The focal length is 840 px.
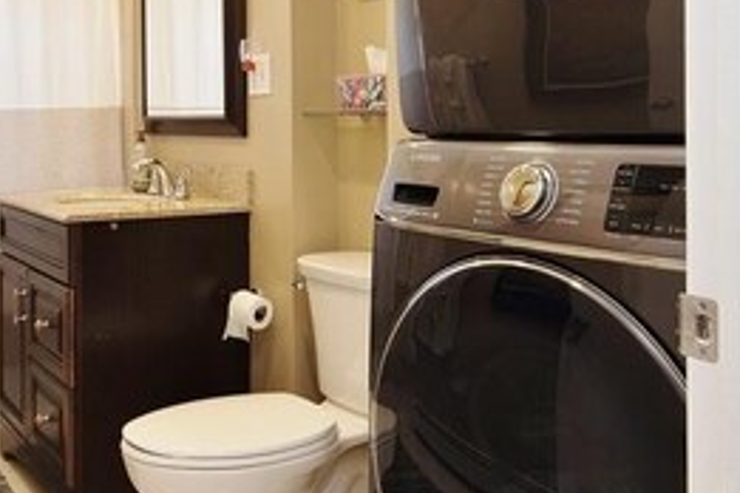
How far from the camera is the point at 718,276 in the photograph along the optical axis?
71 centimetres

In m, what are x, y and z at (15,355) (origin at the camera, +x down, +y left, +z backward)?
(0.35, 1.16, -2.69)

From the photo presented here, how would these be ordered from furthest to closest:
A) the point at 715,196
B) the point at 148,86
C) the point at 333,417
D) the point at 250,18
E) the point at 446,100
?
the point at 148,86
the point at 250,18
the point at 333,417
the point at 446,100
the point at 715,196

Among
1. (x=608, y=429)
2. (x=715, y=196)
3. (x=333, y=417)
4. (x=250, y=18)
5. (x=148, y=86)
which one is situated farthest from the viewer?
(x=148, y=86)

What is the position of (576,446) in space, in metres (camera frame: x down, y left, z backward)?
(0.22, -0.23, -1.04)

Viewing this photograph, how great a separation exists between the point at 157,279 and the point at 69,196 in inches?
25.8

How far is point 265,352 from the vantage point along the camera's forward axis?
2449 millimetres

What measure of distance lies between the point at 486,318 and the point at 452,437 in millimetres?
194

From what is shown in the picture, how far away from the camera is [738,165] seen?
0.68m

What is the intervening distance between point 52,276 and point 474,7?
166cm

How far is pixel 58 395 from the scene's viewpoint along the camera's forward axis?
2371 millimetres

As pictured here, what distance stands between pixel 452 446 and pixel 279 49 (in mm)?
1358

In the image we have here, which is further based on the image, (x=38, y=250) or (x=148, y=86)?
(x=148, y=86)

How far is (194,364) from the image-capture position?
2418mm

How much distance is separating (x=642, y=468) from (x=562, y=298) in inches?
7.4

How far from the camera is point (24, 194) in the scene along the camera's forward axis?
2.90m

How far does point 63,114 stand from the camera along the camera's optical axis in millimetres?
2981

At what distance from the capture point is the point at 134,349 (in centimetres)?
232

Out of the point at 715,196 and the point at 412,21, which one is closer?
the point at 715,196

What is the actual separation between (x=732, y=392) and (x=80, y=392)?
188 centimetres

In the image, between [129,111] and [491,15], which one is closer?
[491,15]

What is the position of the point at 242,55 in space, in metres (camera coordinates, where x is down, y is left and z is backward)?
(-0.57, 0.38, -2.41)

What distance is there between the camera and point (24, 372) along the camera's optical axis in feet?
8.58
